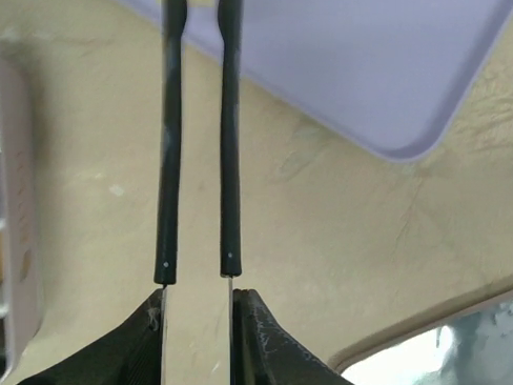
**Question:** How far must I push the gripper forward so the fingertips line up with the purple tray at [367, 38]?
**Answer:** Approx. 201 millimetres.

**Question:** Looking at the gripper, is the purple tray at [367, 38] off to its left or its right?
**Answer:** The answer is right.

